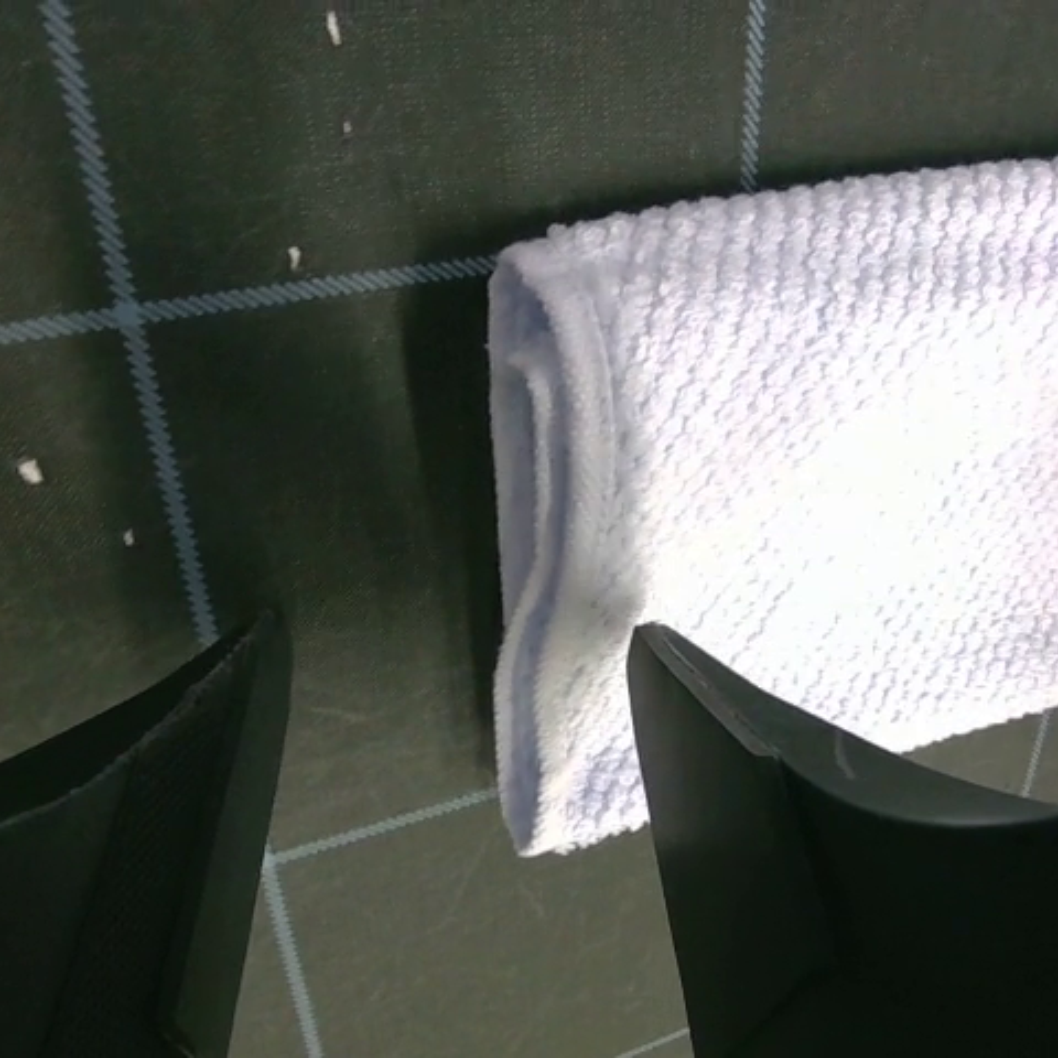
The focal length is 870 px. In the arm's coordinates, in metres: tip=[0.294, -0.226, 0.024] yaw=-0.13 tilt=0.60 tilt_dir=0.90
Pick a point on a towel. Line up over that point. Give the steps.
Towel: pixel (845, 430)
Where the gripper would land: (436, 608)
Offset right in the picture ≈ 0.073 m
Offset up in the picture ≈ 0.032 m
Picture right, in the arm's axes = (cos(yaw), sin(yaw)) = (cos(-0.13), sin(-0.13)) = (0.992, -0.130)
Picture up, in the arm's axes = (-sin(yaw), cos(yaw)) = (0.130, 0.992)
Move = offset right × picture right + offset up × picture up = 0.073 × (0.992, -0.130) + 0.032 × (0.130, 0.992) = (0.077, 0.022) m
Target = tip + move = (0.294, -0.226) + (0.077, 0.022) = (0.371, -0.204) m
Length of the move = √(0.077² + 0.022²) = 0.080 m
Lined up already (within 0.02 m)? 0.080 ≥ 0.02, so no
